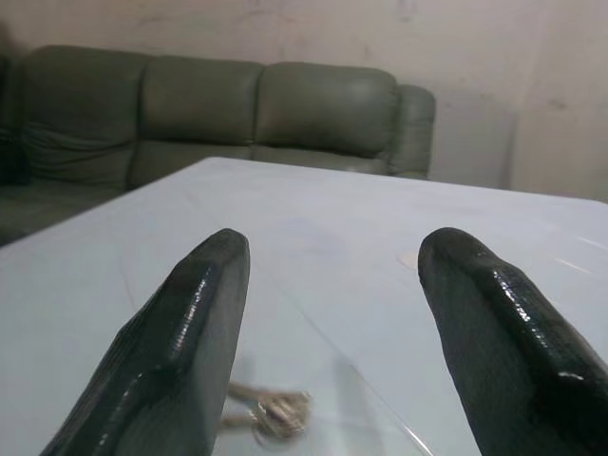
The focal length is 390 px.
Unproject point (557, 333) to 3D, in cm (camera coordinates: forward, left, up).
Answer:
(6.0, -4.0, -1.7)

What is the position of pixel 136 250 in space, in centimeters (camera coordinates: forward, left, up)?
(35.8, 15.4, -2.5)

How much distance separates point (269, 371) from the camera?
0.714 ft

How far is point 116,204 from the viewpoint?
0.477m

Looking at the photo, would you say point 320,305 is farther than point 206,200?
No

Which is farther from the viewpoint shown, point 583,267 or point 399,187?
point 399,187

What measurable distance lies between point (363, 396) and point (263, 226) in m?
0.266

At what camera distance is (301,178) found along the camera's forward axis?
74.9 centimetres

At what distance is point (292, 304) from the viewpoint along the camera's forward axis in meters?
0.291

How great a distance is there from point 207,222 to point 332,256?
15.6 centimetres

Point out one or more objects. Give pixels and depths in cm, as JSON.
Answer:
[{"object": "keys", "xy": [272, 410], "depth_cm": 19.2}]

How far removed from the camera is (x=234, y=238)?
0.310 feet

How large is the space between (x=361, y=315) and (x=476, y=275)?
219 millimetres

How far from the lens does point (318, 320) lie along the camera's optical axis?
0.895 feet

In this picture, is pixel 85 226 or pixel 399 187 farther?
pixel 399 187

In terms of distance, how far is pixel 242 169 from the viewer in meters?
0.758

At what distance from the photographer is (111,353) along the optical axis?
61mm
